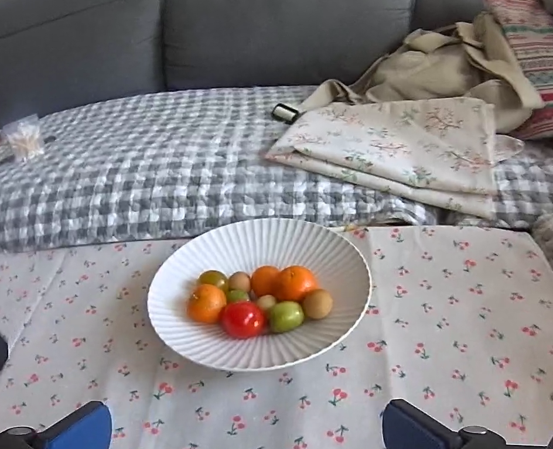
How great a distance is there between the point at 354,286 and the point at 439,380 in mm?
119

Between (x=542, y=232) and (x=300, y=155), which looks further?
(x=300, y=155)

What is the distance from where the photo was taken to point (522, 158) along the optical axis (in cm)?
56.4

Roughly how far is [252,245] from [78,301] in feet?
0.71

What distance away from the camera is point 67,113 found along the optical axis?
952mm

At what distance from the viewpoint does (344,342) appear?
393 millimetres

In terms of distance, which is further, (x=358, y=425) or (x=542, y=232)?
(x=542, y=232)

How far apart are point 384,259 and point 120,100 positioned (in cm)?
74.8

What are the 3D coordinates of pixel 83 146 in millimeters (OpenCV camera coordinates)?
(-339, -150, 722)

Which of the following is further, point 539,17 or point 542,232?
point 539,17

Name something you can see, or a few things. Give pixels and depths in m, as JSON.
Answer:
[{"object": "red tomato", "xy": [243, 319], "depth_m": 0.378}, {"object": "cherry-print cloth", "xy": [451, 339], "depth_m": 0.375}, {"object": "green fruit", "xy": [284, 316], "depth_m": 0.382}, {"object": "white ribbed bowl", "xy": [259, 346], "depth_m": 0.374}]

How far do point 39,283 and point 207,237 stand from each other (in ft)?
0.80

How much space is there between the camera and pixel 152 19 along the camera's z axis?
3.174 feet

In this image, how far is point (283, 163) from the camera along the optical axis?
1.899ft

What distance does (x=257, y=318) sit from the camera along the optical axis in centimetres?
38.1

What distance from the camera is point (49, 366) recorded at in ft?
1.29

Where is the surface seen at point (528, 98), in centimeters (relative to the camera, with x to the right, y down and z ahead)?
(36.7, -19.9, 54.9)

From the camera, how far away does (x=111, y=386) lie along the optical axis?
364 millimetres
